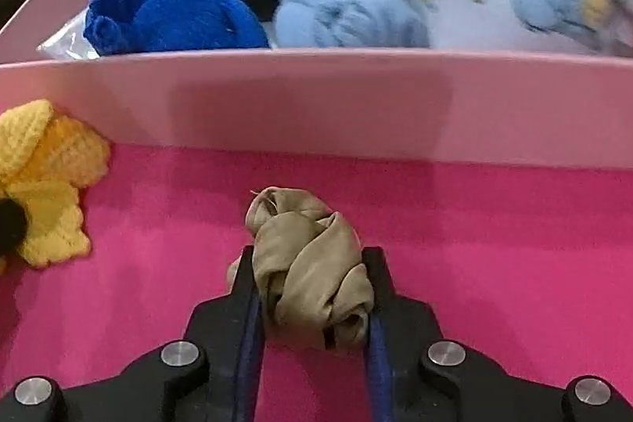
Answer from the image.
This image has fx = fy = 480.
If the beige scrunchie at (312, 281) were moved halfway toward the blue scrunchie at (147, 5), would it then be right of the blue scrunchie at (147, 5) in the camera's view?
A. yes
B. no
A

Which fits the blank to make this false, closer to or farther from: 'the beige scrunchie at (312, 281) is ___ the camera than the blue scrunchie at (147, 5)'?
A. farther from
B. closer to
A

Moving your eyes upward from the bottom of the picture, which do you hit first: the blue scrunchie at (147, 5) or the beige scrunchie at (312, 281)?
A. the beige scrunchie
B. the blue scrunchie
A

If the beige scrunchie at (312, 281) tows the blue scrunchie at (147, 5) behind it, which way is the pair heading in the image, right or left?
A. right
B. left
A

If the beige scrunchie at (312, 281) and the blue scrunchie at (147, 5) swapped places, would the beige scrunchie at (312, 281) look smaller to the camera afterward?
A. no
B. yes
B

